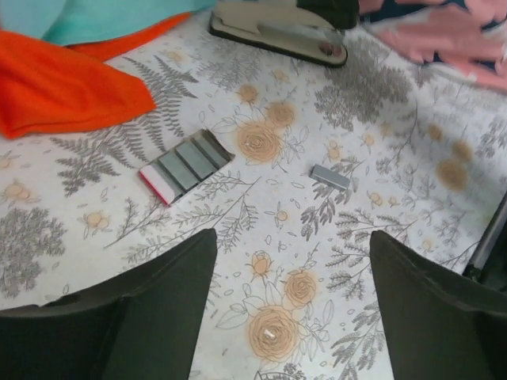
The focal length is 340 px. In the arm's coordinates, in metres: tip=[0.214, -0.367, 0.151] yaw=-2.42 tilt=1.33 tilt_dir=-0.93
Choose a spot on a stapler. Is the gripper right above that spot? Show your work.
Stapler: at (293, 31)
Spot straight below the gripper: (245, 290)
Gap right in the image ≈ 0.029 m
Gap up in the image ≈ 0.273 m
Image right, in the arm's axes = (cos(yaw), sin(yaw)) = (cos(-2.42), sin(-2.42)) = (-0.751, -0.661)
Image up, in the arm's axes = (-sin(yaw), cos(yaw)) = (0.661, -0.751)
Move = gap right · image right + gap up · image up = 0.029 · (-0.751, -0.661) + 0.273 · (0.661, -0.751) = (0.159, -0.224) m
New position = tip + move = (0.214, -0.367) + (0.159, -0.224) = (0.373, -0.591) m
Distance to move = √(0.159² + (-0.224)²) = 0.275 m
Lined up (within 0.02 m)? 0.275 ≥ 0.02, so no
